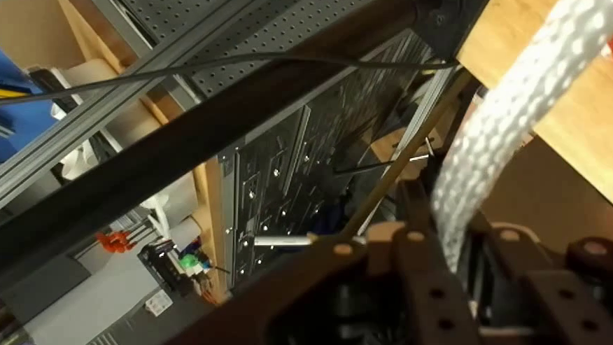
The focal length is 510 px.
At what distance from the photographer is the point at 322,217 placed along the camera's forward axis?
258.8 cm

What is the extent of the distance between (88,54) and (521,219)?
99.8cm

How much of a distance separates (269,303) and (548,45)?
0.279 ft

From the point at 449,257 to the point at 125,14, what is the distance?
966mm

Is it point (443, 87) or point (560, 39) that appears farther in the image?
point (443, 87)

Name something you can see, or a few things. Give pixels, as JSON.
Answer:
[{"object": "white cord", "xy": [580, 26]}]

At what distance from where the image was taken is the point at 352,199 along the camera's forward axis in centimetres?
260.6

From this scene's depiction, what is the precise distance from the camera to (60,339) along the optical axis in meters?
2.99

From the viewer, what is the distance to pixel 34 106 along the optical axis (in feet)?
5.76

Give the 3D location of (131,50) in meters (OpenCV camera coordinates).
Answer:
(-0.337, -0.237, 1.004)

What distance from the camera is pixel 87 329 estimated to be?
9.879 ft

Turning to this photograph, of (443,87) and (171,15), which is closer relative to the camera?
(171,15)

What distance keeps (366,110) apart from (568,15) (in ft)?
5.07

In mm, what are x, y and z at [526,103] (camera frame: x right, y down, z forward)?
(55, -17, 125)

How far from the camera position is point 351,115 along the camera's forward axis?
1567 mm

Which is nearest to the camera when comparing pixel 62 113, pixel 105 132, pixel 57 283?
pixel 105 132

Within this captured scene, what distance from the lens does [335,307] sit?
0.12 meters

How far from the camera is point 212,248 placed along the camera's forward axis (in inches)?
65.71
